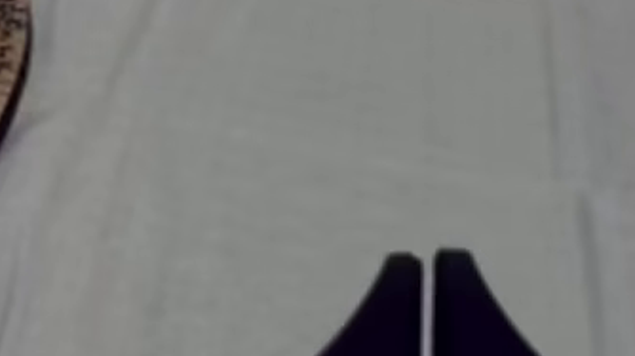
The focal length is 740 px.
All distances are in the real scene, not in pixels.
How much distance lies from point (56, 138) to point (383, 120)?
159mm

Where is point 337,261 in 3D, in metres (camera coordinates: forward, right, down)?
(0.306, 0.008, 0.035)

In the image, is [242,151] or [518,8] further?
[518,8]

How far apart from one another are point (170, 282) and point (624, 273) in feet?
0.653

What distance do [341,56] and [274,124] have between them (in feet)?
0.197

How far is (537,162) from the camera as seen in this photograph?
1.155ft

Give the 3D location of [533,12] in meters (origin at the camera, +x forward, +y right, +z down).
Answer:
(0.423, 0.128, -0.100)

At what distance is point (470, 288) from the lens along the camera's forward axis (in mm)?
96

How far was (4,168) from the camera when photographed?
1.057 ft

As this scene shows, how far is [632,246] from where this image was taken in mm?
323

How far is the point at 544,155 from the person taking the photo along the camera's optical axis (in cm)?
35.5

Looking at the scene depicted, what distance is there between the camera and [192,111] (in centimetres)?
35.2

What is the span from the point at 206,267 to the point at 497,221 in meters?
0.131

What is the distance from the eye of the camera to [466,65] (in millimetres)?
389

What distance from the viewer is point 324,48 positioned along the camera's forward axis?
15.23 inches

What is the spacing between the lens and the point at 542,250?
1.049ft

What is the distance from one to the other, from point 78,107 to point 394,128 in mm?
156

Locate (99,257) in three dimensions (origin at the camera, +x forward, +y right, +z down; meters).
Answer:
(0.298, -0.091, 0.033)

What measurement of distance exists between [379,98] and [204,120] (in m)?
0.088

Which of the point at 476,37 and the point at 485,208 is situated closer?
the point at 485,208

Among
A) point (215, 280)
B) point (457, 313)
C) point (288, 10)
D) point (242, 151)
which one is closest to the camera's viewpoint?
point (457, 313)

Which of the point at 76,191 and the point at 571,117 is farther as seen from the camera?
the point at 571,117

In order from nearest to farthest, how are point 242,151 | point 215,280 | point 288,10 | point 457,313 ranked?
point 457,313
point 215,280
point 242,151
point 288,10
